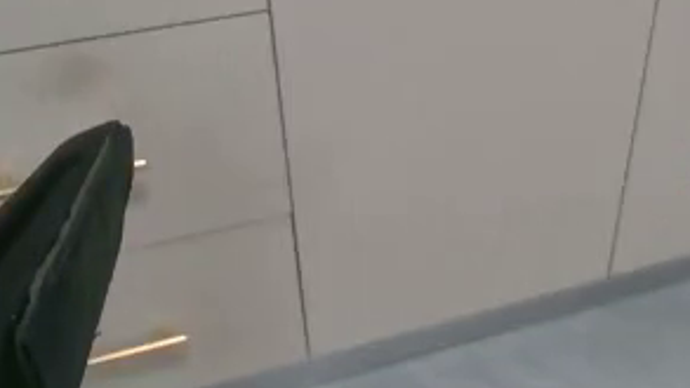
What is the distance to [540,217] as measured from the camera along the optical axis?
977 millimetres

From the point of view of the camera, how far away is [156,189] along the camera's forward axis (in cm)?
75.5

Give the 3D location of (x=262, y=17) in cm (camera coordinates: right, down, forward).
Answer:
(-7.4, -15.9, 68.7)

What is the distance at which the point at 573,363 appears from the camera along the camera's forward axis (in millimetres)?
1041

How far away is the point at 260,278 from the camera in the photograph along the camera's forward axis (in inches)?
34.07

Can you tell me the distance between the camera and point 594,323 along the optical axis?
3.559 feet

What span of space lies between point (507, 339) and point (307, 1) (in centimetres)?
59.0

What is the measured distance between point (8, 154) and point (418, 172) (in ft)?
1.366

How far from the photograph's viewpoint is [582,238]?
40.58 inches

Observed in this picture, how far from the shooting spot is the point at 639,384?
1017mm

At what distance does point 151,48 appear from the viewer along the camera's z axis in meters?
0.669

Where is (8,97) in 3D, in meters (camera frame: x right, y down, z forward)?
(-0.285, -0.082, 0.653)

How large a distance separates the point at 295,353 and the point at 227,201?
0.856ft

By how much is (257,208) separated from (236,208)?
0.023 m

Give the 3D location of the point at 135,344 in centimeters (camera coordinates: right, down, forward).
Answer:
(-23.2, 16.6, 86.3)

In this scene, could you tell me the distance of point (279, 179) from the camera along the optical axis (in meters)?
0.798

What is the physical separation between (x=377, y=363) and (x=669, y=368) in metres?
0.395

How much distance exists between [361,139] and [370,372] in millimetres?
373
